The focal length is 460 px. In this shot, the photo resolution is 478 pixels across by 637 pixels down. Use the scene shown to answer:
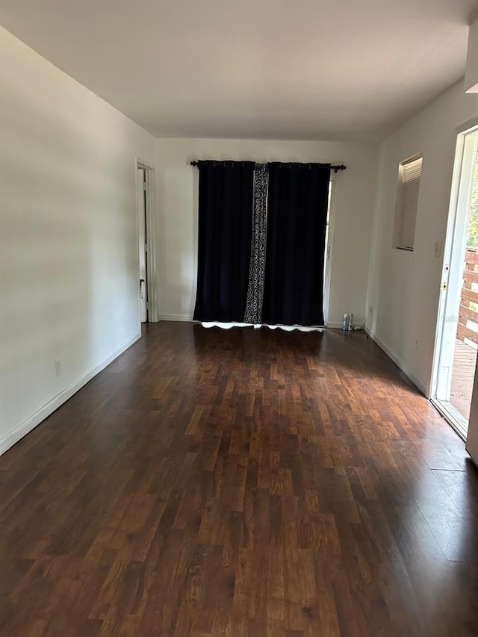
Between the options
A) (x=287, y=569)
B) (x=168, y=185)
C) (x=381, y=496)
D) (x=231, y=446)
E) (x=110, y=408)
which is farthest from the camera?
(x=168, y=185)

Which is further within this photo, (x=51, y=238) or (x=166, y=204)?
(x=166, y=204)

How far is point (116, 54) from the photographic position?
290cm

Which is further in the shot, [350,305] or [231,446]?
[350,305]

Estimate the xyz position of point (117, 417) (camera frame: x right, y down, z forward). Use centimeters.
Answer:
(-86, 71, 327)

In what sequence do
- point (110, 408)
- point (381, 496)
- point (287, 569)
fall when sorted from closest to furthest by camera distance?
point (287, 569) → point (381, 496) → point (110, 408)

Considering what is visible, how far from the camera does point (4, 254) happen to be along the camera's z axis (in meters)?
2.66

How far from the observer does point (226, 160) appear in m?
5.94

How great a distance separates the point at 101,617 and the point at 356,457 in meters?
1.68

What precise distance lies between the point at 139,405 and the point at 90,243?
1.46 meters

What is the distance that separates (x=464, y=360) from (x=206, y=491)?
246 centimetres

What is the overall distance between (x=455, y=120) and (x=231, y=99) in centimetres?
176

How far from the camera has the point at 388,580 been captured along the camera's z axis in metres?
1.82

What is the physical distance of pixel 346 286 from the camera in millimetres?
6207

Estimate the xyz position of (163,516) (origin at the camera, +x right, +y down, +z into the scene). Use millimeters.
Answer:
(-356, 938, 2180)

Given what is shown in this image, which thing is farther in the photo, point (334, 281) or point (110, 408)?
point (334, 281)

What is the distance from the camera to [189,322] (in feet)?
20.8

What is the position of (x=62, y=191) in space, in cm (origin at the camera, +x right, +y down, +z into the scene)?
(-129, -93, 337)

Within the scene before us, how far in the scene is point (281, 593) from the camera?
1.75 m

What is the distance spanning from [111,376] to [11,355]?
1402 millimetres

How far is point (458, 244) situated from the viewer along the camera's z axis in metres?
3.40

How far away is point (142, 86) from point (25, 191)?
1.37 meters

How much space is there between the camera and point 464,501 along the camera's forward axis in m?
2.36
